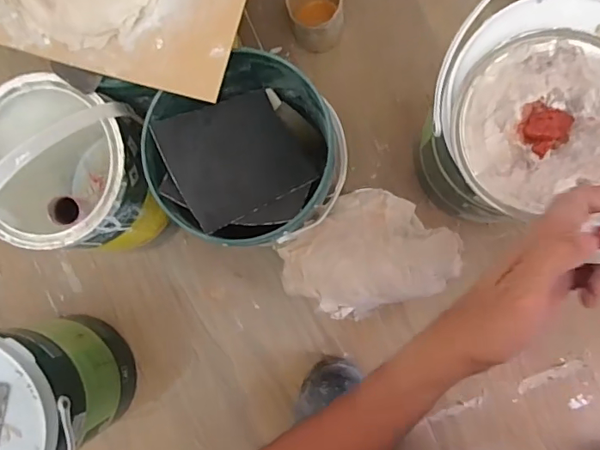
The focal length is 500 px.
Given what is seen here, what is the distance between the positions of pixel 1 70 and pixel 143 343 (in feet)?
1.342

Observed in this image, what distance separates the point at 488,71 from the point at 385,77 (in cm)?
23.6

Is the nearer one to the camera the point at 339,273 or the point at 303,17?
the point at 339,273

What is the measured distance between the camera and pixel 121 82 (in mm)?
466

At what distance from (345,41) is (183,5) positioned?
10.15 inches

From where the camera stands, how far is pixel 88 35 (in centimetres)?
45.7

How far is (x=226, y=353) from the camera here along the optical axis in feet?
2.082

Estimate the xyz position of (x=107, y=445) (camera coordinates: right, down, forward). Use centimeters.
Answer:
(-24.6, 28.2, 60.6)

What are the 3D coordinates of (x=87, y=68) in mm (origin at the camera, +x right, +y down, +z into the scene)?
(-195, -142, 462)

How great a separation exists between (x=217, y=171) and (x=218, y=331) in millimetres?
253

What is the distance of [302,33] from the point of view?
2.021 ft

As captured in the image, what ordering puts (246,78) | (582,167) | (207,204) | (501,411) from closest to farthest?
(582,167)
(207,204)
(246,78)
(501,411)

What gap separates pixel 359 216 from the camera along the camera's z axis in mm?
503

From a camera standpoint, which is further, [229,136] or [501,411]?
[501,411]

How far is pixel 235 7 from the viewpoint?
43.8cm

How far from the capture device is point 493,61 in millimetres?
413

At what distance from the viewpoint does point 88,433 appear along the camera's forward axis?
1.831ft

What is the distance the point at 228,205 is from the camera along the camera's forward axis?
462mm

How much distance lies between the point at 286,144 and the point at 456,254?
0.198 meters

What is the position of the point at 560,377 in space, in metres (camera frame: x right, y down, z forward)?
(0.312, 0.184, 0.597)

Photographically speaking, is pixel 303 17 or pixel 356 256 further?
pixel 303 17

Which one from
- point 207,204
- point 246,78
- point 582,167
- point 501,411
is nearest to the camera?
point 582,167

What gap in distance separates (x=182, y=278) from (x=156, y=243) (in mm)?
59
